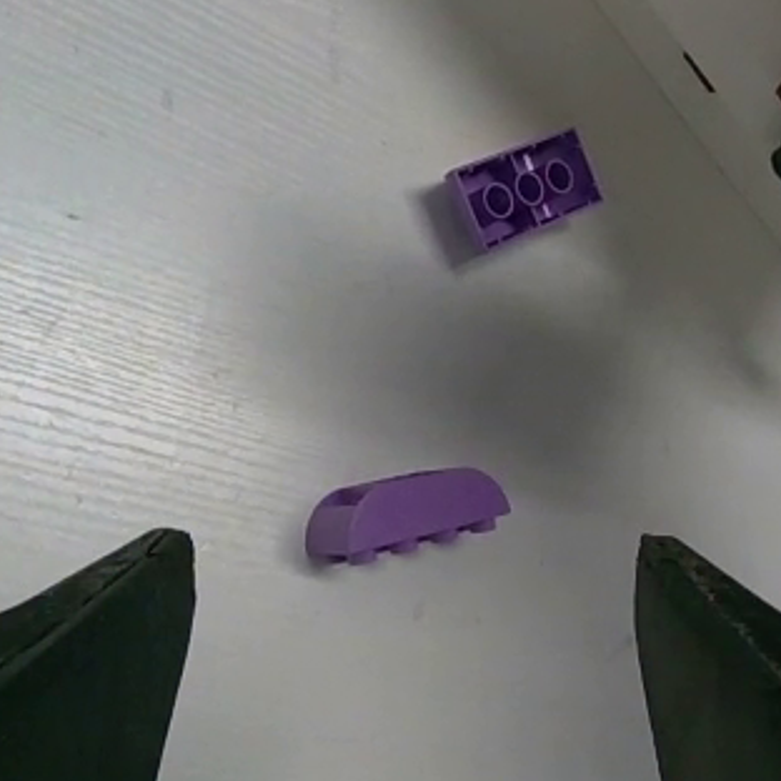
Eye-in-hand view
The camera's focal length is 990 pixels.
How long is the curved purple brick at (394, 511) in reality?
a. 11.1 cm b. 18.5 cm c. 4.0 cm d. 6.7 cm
d

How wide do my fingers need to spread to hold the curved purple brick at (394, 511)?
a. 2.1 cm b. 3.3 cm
a

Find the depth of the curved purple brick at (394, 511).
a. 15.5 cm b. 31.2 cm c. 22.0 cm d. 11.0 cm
b

